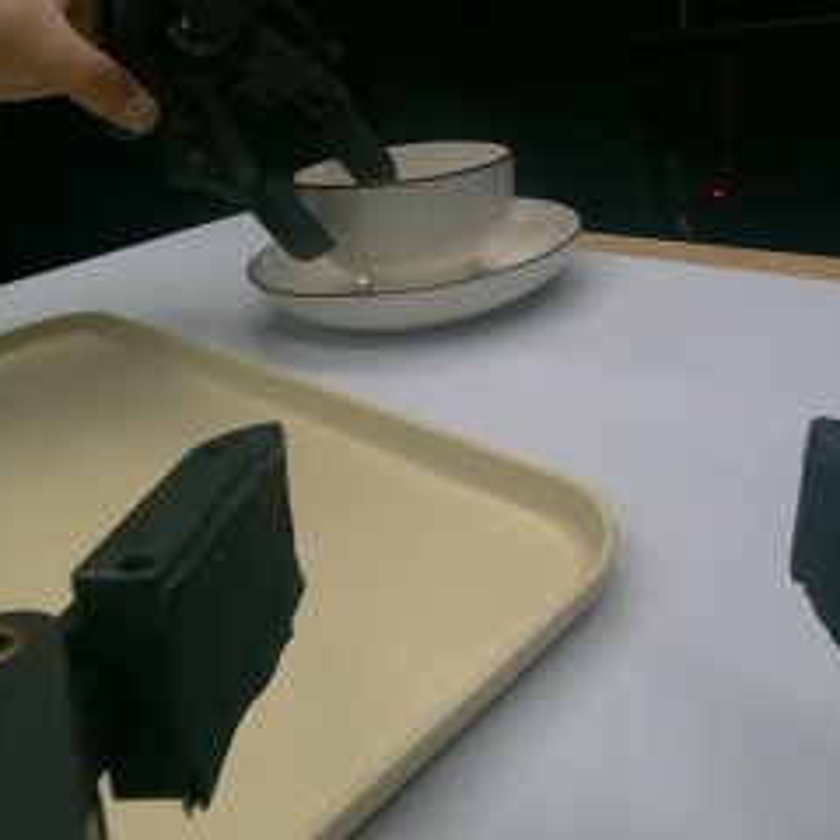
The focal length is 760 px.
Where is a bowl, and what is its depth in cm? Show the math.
Position in the image: (411, 225)
Opposite edges: (329, 231), (511, 195)
Size in the image = √((511 - 329)² + (231 - 195)²) = 186 px
Real size ≈ 9.1 cm
Distance = focal length · real size / size in the image = 760 · 9.1 / 186 = 37.2 cm
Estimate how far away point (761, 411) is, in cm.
26.9
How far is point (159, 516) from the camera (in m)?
0.075
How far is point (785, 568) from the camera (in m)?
0.197
